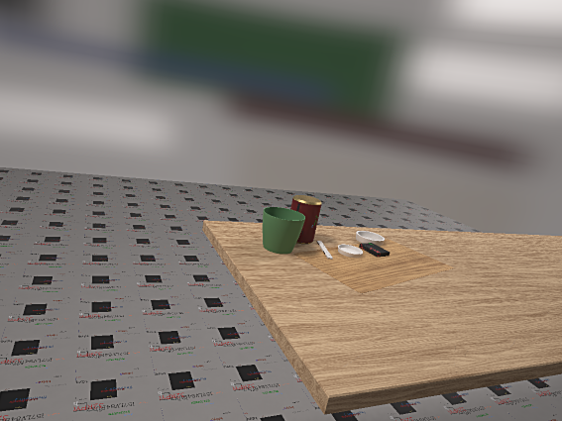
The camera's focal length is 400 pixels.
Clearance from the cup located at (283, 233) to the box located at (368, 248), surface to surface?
~20.4 centimetres.
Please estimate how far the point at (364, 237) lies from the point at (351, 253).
~16.9 centimetres.
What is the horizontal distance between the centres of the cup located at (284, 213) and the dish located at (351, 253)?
~19.1 centimetres.
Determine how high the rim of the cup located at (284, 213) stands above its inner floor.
~7.8 centimetres.
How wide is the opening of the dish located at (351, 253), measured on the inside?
~5.9 centimetres.
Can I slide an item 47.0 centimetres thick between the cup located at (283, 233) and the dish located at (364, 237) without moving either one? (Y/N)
N.
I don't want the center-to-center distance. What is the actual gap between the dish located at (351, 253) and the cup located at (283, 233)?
~12.0 centimetres.
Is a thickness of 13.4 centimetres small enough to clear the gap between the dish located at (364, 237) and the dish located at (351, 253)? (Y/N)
N.
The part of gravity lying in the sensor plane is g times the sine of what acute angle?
~75°.
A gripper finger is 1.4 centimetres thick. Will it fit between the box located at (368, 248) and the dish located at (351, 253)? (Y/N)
Y.
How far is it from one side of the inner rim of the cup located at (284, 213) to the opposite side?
~9.6 centimetres.
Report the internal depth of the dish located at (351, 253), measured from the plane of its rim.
~0.8 centimetres.
